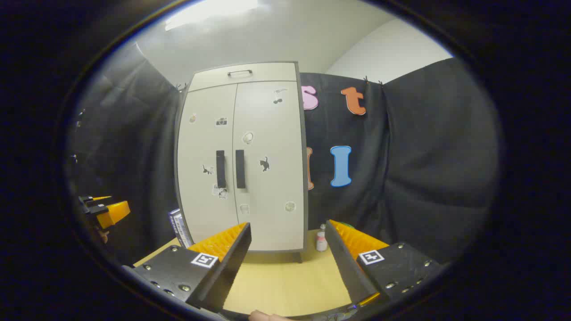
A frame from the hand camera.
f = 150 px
depth at the small bottle at x=321, y=241 ... 70 cm.
distance the small bottle at x=321, y=241 to pixel x=247, y=63 ... 117 cm.
pixel x=232, y=160 distance from viewpoint ... 54 cm.
pixel x=209, y=235 camera range ... 51 cm.
depth of pixel x=315, y=169 ... 103 cm.
estimated depth of pixel x=247, y=63 ... 53 cm.
